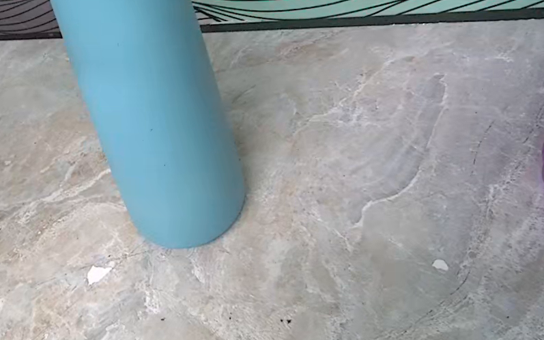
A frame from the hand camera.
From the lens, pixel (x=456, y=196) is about 397 millimeters away.
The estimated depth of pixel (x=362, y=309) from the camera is 343 millimeters.
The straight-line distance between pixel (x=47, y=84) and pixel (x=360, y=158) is 380 millimeters.
